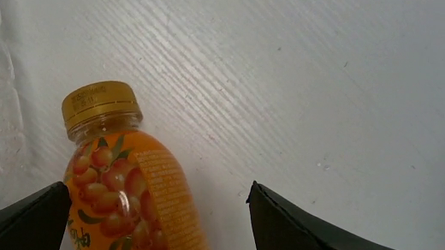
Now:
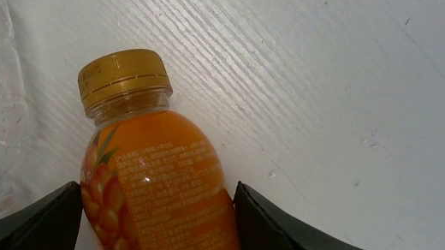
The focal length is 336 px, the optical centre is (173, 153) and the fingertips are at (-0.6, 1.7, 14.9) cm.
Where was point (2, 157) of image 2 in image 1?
[1, 183]
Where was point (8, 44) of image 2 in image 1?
[10, 85]
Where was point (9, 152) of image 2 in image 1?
[8, 179]
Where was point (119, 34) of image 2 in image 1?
[104, 75]
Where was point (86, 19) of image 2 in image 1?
[75, 62]
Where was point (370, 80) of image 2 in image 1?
[320, 112]
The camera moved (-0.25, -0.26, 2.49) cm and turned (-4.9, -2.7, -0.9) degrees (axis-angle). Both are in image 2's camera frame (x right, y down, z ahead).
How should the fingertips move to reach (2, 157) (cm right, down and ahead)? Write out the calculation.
Same point in image 1: (1, 183)
Lens distortion: small
Without the rotation = (1, 183) rotated by (4.9, 2.7, 0.9) degrees = (21, 151)
Parallax in x = 21 - 2 = 19 px
Pixels from centre = 21 - 173 = -152 px
Depth = (focal length * move right - pixels from centre * move ahead) / parallax = (336 * (-0.25) - (-152) * 2.49) / 19 = (-84 - (-378.48)) / 19 = 294.48 / 19 = 15.5 cm
Right of the camera = (x - centre x) * depth / focal length = (2 - 173) * 15.5 / 336 = -7.9 cm
Down from the camera = (y - centre y) * depth / focal length = (157 - 153) * 15.5 / 336 = 0.2 cm
Offset = (right, down, depth) - fingertips = (-7.9, 0.2, 15.5) - (-0.6, 1.7, 14.9) = (-7.3, -1.5, 0.6) cm
Would the fingertips close on that exact spot? no
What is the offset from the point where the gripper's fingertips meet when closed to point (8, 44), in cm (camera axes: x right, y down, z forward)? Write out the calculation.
Same point in image 1: (10, 85)
Lens distortion: small
Without the rotation = (10, 85) rotated by (4.9, 2.7, 0.9) degrees = (27, 54)
Parallax in x = 27 - 8 = 19 px
Pixels from centre = 27 - 173 = -146 px
Depth = (focal length * move right - pixels from centre * move ahead) / parallax = (336 * (-0.25) - (-146) * 2.49) / 19 = (-84 - (-363.54)) / 19 = 279.54 / 19 = 14.7 cm
Right of the camera = (x - centre x) * depth / focal length = (8 - 173) * 14.7 / 336 = -7.2 cm
Down from the camera = (y - centre y) * depth / focal length = (44 - 153) * 14.7 / 336 = -4.8 cm
Offset = (right, down, depth) - fingertips = (-7.2, -4.8, 14.7) - (-0.6, 1.7, 14.9) = (-6.6, -6.5, -0.2) cm
Would the fingertips close on that exact spot? no
